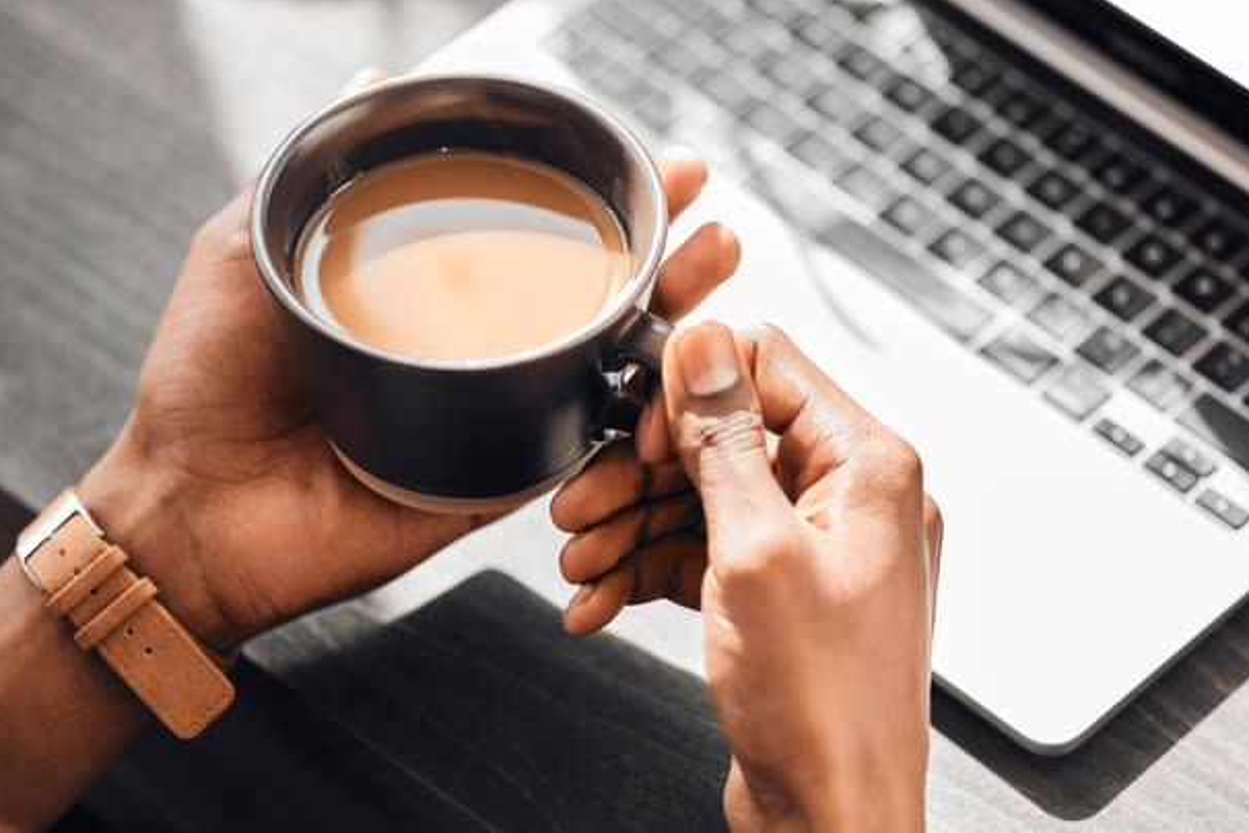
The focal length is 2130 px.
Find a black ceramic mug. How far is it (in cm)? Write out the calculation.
Position in the image: (464, 396)
Opposite edges: (444, 75), (489, 508)
Span in pixels = √((489 - 444)² + (508 - 75)²) = 435 px
Physical span ≈ 9.4 cm
Depth = focal length · physical span / span in pixels = 2130 · 9.4 / 435 = 46.0 cm
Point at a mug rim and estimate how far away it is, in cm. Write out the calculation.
Position in the image: (468, 361)
Opposite edges: (250, 225), (666, 221)
Span in pixels = √((666 - 250)² + (225 - 221)²) = 416 px
Physical span ≈ 8.6 cm
Depth = focal length · physical span / span in pixels = 2130 · 8.6 / 416 = 44.0 cm
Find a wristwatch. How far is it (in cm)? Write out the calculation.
Position in the image: (122, 617)
Opposite edges: (36, 520), (211, 720)
Span in pixels = √((211 - 36)² + (720 - 520)²) = 266 px
Physical span ≈ 6.5 cm
Depth = focal length · physical span / span in pixels = 2130 · 6.5 / 266 = 52.0 cm
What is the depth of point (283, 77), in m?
0.651
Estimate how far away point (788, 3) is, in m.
0.650
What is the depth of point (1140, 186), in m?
0.611
